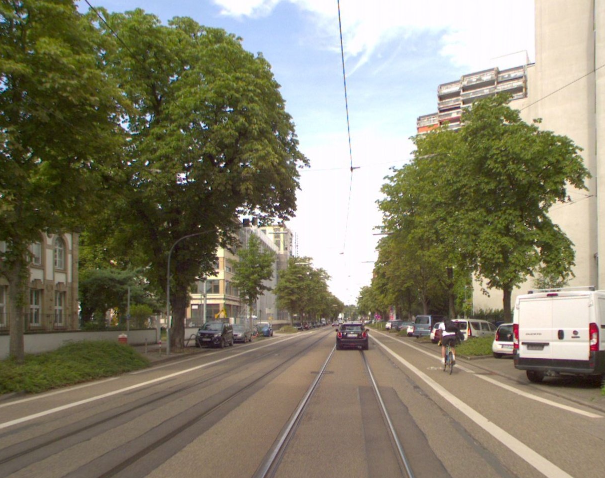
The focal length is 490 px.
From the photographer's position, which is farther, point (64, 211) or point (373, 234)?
point (373, 234)

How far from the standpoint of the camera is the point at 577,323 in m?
10.5

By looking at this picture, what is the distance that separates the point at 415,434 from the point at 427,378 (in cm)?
683

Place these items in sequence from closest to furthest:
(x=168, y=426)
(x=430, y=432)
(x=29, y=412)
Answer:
1. (x=430, y=432)
2. (x=168, y=426)
3. (x=29, y=412)

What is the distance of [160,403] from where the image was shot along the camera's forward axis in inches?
348

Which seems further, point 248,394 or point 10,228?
point 10,228

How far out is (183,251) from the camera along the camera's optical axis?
24.4 m

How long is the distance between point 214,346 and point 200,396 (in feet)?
73.1

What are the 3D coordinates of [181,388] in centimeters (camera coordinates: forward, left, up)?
(1097, 277, -343)

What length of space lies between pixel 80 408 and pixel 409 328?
3855 centimetres

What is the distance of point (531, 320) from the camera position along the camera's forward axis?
37.3ft

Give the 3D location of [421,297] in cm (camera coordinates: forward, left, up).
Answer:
(5849, -1474, -712)

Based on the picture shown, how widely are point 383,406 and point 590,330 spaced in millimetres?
5436

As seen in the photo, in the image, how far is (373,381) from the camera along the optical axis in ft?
39.3

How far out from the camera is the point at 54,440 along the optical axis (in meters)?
6.25

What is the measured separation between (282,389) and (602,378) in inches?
288

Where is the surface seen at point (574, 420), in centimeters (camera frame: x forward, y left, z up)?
(711, -431, -281)

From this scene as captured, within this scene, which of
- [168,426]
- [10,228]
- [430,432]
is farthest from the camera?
[10,228]

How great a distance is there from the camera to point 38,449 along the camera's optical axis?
5707 millimetres

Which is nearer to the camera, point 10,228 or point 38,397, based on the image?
point 38,397

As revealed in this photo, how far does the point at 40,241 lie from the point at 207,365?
673 cm

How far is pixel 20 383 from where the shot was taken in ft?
38.6

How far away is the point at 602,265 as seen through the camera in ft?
86.8
